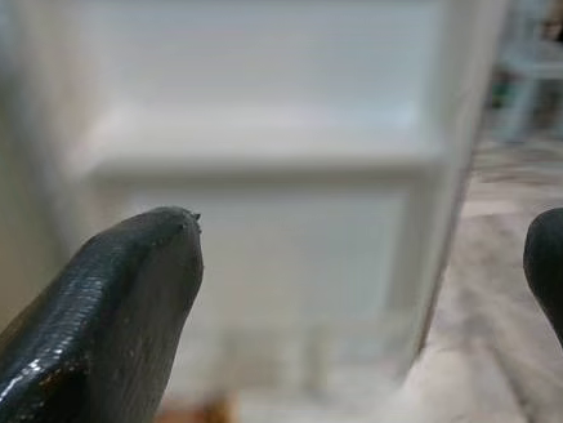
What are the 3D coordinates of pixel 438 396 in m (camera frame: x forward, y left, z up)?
(0.965, -0.294, -0.345)

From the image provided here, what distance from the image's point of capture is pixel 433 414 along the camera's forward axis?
0.939 metres

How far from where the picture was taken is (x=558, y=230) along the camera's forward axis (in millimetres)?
94

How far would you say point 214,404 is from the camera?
92.8cm

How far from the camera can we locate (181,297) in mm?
96

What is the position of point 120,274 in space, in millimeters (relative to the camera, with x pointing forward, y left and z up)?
(72, 21, -8)

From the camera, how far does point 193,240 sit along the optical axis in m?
0.104

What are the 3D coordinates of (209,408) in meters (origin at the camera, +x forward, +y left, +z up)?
(0.910, 0.120, -0.332)

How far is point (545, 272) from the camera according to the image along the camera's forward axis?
0.311 ft

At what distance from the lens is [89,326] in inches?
2.55

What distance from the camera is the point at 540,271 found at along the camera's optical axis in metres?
0.098

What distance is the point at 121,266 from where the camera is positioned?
73 millimetres
